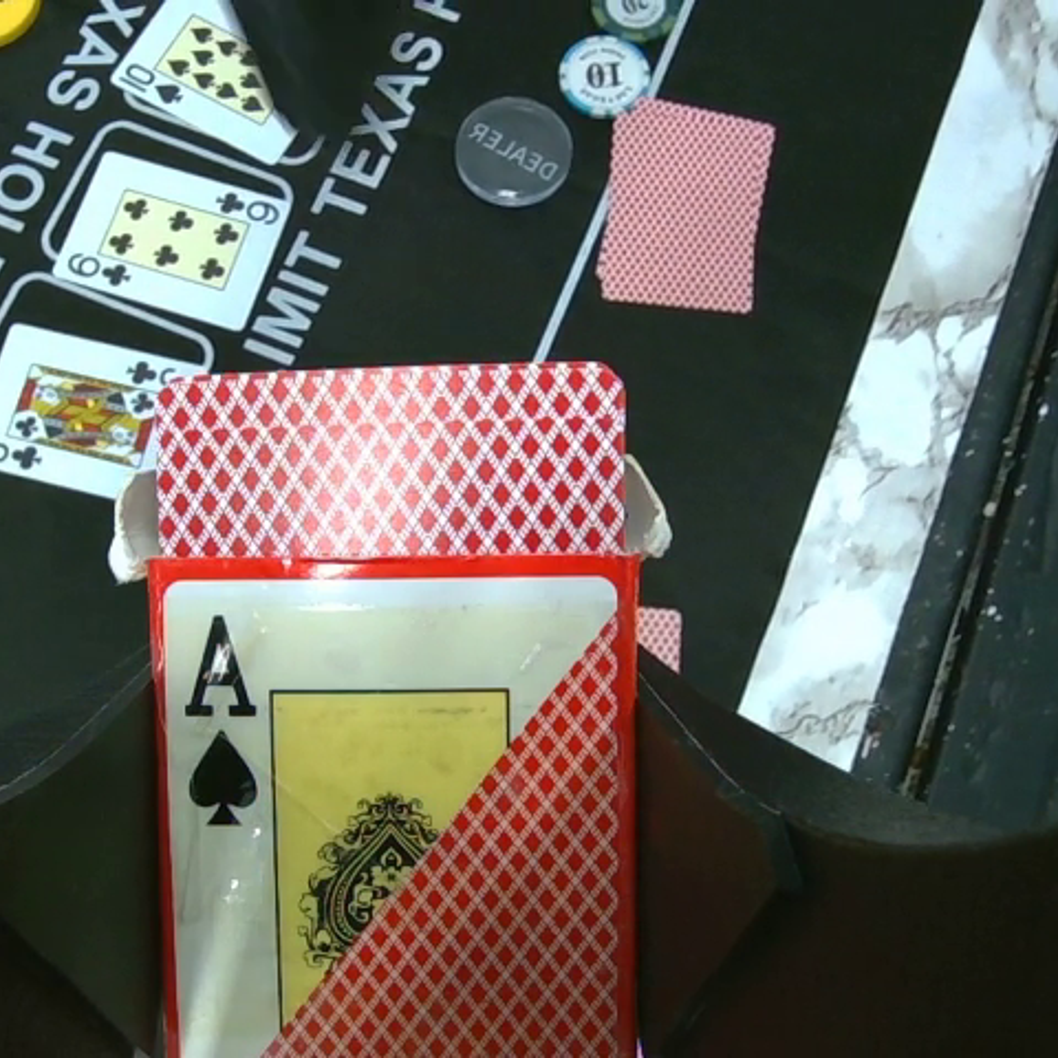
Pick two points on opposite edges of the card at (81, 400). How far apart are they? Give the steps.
Real span: about 6.2 cm
Endpoints: (61, 486), (96, 343)
Span in pixels = sqrt((96 - 61)^2 + (486 - 343)^2) = 147 px
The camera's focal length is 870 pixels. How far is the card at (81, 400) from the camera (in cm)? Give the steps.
Distance from the camera = focal length * real span / span in pixels = 870 * 6.2 / 147 = 36.7 cm
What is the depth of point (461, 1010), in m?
0.112
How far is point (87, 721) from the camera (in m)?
0.100
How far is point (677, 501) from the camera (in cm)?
34.5
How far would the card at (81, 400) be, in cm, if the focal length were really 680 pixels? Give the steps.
Distance from the camera = focal length * real span / span in pixels = 680 * 6.2 / 147 = 28.7 cm
